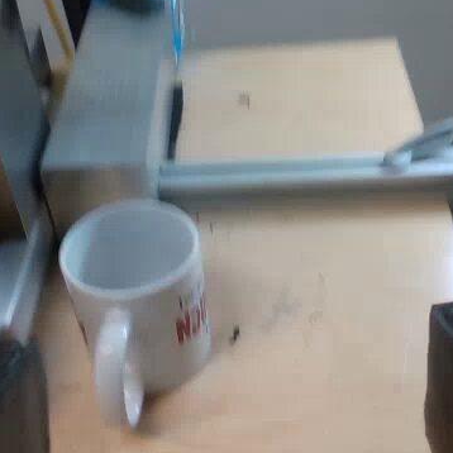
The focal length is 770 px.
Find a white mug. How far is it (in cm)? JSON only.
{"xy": [142, 305], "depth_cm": 42.6}
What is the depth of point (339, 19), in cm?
138.6
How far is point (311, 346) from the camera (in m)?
0.500
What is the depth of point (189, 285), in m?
0.440
